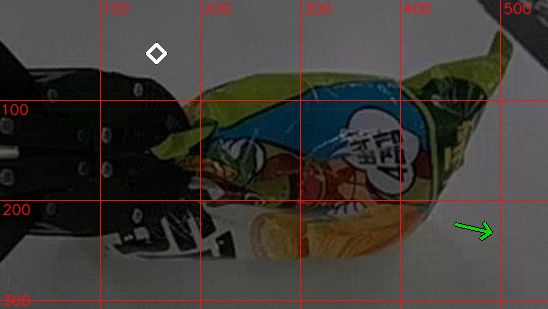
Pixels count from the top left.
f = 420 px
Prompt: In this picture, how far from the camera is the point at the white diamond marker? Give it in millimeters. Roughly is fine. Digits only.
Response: 385

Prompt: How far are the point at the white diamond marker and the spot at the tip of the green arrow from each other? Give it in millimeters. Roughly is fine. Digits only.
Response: 323

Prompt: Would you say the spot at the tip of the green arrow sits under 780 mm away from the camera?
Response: Yep.

